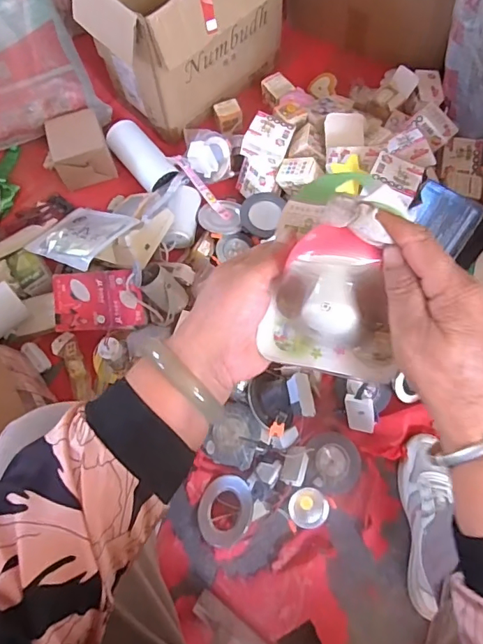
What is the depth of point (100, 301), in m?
0.819
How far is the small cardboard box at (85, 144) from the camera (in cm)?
98.5
